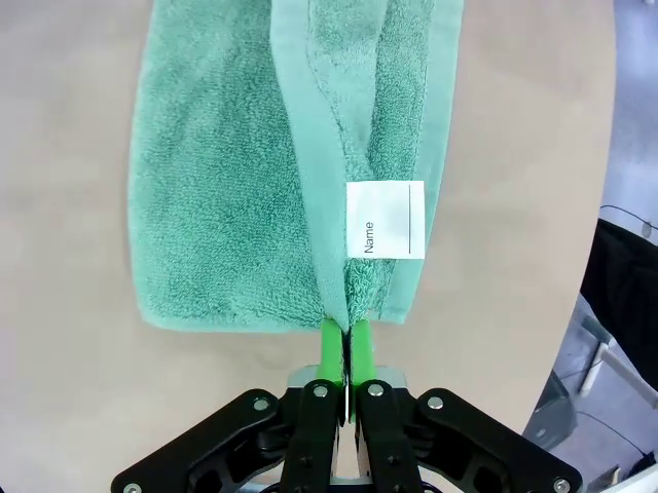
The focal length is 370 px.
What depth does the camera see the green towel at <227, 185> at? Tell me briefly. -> 7.0 inches.
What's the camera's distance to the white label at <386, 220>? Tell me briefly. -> 5.5 inches, roughly.
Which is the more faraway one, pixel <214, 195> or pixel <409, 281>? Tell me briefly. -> The more distant is pixel <409, 281>.
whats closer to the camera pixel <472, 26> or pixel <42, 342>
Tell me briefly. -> Pretty sure it's pixel <472, 26>.
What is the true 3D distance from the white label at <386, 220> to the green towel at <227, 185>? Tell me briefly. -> roughly 3.3 inches
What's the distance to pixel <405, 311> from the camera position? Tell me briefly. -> Around 8.6 inches.
